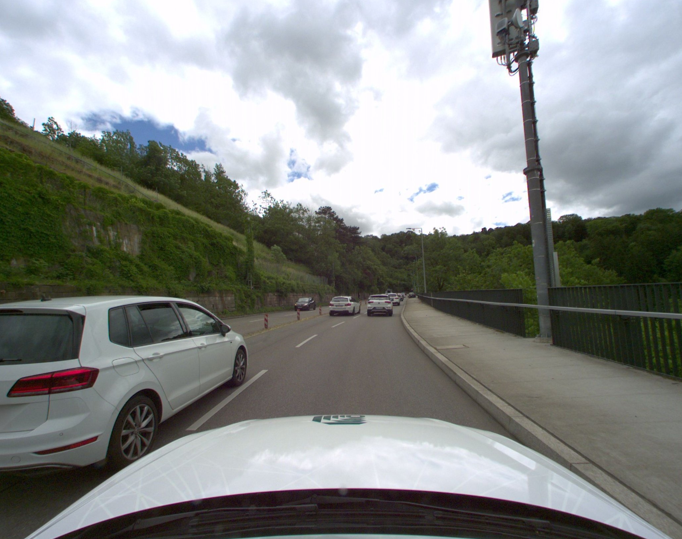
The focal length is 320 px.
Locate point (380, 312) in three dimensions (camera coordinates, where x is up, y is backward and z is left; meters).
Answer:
(-2.92, -22.17, -2.67)

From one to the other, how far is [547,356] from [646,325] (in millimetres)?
1588

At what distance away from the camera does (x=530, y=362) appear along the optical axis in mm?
5770

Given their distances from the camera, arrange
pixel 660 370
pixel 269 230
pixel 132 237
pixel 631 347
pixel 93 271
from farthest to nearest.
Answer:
pixel 269 230
pixel 132 237
pixel 93 271
pixel 631 347
pixel 660 370

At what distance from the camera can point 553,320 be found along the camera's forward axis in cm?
726

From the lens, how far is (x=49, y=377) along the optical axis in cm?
207

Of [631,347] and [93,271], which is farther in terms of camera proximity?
[93,271]

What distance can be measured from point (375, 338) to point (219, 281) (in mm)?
17958

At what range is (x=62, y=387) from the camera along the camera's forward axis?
215 centimetres

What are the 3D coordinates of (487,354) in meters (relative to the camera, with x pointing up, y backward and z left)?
(-1.77, -6.67, -3.03)

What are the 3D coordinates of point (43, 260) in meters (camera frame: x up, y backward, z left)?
(0.37, -13.06, 12.28)

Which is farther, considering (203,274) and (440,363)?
(203,274)

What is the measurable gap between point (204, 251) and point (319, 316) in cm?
1080

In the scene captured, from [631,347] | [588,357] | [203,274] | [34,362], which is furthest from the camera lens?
[203,274]

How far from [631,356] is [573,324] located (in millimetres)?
1412

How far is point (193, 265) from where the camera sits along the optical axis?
21.8m

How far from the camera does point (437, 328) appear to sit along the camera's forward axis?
38.6ft

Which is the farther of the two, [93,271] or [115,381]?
[93,271]

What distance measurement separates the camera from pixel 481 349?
721cm

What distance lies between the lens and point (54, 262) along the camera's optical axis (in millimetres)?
13508

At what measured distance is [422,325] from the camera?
1325 centimetres

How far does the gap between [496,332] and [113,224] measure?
18.9 m

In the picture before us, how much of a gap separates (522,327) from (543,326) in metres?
0.84
